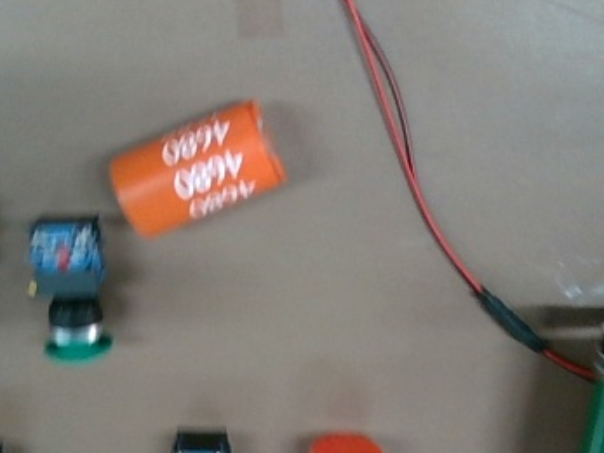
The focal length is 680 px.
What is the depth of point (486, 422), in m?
0.44
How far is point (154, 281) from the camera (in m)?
0.39
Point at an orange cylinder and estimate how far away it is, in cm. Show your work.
Pixel: (216, 161)
Opposite edges: (119, 202), (267, 141)
Apparent span = √((267 − 119)² + (202 − 141)²) = 160 px
Physical span ≈ 7.9 cm
Distance from the camera = focal length × physical span / apparent span = 680 × 7.9 / 160 = 33.6 cm
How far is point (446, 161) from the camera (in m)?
0.38
